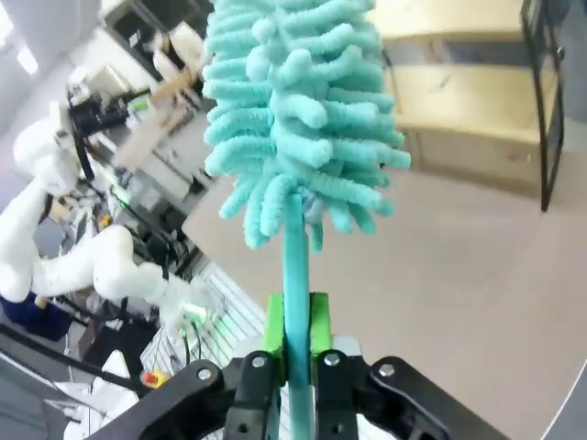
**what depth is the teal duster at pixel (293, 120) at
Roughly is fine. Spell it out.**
Ten centimetres.

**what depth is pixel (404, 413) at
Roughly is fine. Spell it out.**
Eight centimetres.

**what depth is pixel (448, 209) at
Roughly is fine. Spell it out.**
Fifty-nine centimetres.

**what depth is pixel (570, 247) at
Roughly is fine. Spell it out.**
Forty-one centimetres.

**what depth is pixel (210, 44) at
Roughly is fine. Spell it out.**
Eleven centimetres.

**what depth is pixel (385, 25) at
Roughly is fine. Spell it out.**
Forty-two centimetres.

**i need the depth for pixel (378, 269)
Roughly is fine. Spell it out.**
Sixty-one centimetres.

